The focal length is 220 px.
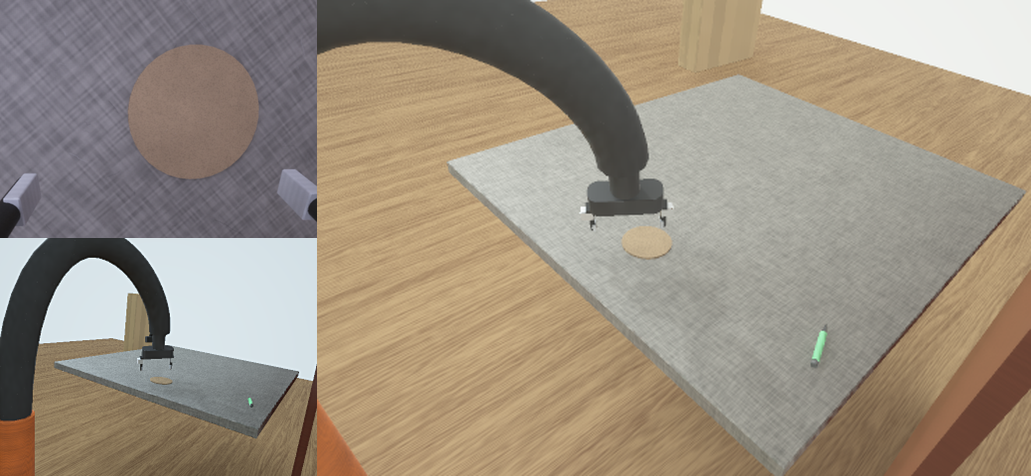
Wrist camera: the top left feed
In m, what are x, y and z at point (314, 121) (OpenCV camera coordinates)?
(0.113, 0.002, 0.175)

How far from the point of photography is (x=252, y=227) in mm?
176

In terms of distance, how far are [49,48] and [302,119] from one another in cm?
18.1

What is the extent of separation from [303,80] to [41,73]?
17.9 centimetres

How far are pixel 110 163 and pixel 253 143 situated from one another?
0.336ft

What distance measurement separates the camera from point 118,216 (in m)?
0.15

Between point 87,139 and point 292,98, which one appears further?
point 292,98

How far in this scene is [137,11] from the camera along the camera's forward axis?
14.2 centimetres

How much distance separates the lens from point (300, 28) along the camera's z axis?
16.5 centimetres

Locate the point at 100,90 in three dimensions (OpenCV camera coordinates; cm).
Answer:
(-3.8, -1.8, 14.3)

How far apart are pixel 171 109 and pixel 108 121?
0.138 ft

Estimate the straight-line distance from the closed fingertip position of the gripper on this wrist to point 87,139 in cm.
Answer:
6.7

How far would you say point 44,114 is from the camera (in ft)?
0.45

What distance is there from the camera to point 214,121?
6.14 inches

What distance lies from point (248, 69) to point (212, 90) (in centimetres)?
3.1

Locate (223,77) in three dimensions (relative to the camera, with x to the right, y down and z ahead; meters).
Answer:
(0.043, -0.027, 0.154)

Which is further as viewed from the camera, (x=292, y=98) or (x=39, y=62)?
(x=292, y=98)

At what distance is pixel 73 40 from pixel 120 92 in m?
0.04

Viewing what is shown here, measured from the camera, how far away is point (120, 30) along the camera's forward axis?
0.14 m

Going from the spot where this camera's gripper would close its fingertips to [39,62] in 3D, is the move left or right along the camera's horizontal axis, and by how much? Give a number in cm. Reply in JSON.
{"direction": "left", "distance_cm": 7.5}

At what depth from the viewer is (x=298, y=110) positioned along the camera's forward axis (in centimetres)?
17.2

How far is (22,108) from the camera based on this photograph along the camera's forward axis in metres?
0.13

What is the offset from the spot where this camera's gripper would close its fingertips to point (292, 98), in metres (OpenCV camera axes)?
(0.095, -0.043, 0.071)
